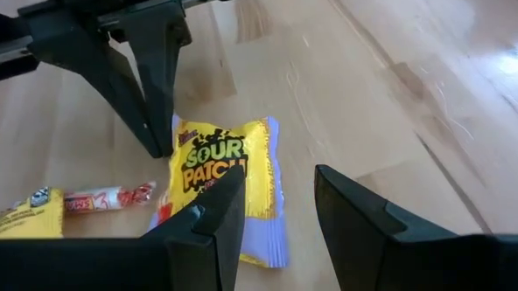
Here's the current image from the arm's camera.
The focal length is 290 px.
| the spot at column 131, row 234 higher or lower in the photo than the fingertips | Lower. |
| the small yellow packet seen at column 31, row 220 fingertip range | 13.3 centimeters. |
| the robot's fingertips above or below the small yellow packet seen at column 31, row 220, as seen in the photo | Above. |
